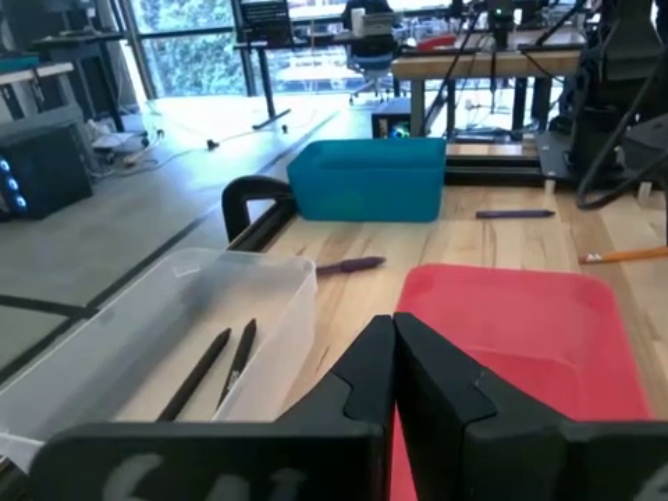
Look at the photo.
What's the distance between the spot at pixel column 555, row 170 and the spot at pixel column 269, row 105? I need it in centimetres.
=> 425.8 centimetres
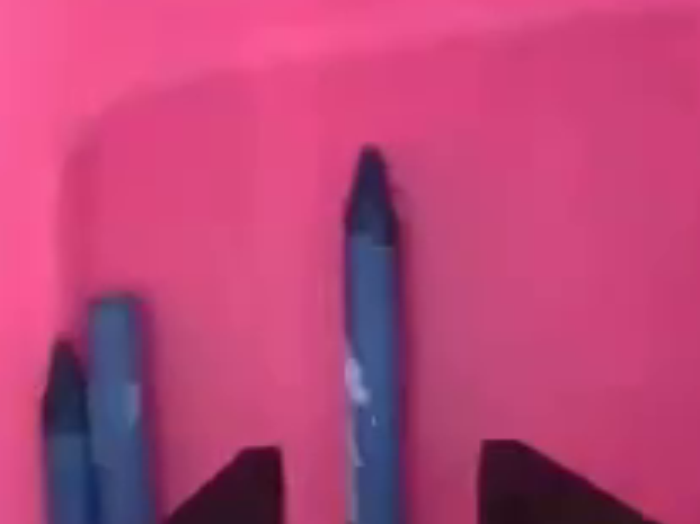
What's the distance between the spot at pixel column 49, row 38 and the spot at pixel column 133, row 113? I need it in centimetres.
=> 1.9 centimetres
